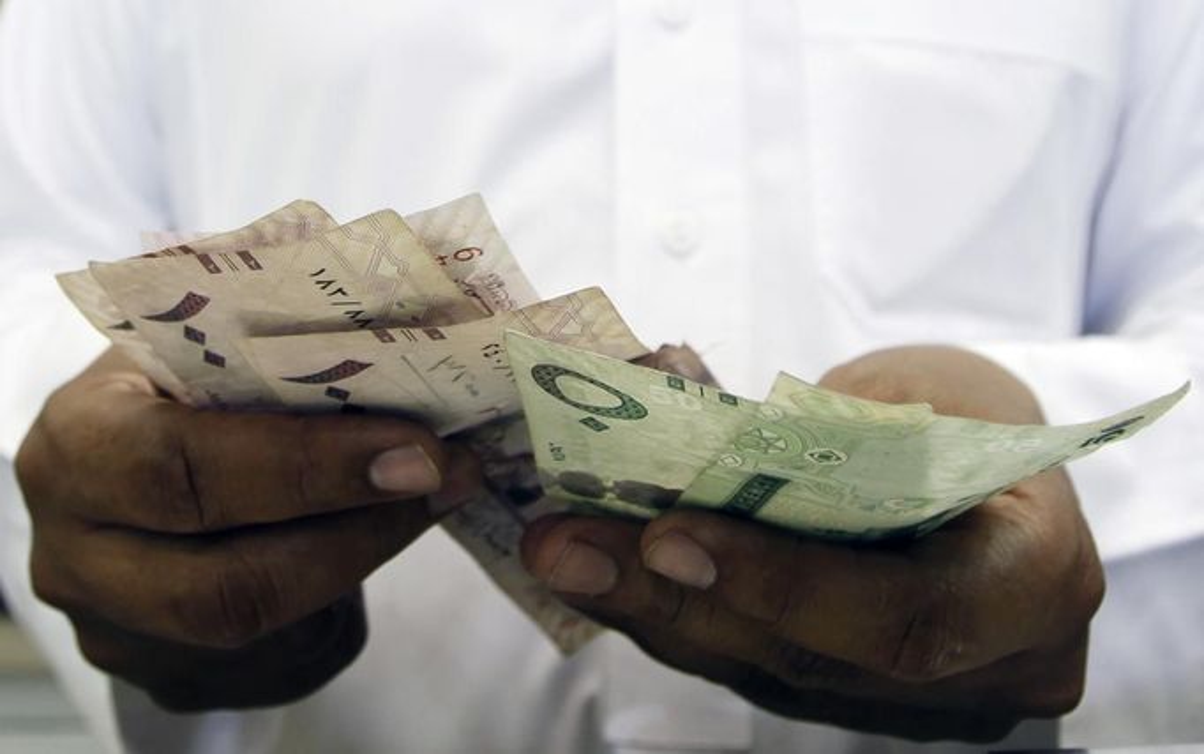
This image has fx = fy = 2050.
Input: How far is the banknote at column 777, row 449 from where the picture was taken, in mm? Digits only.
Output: 433
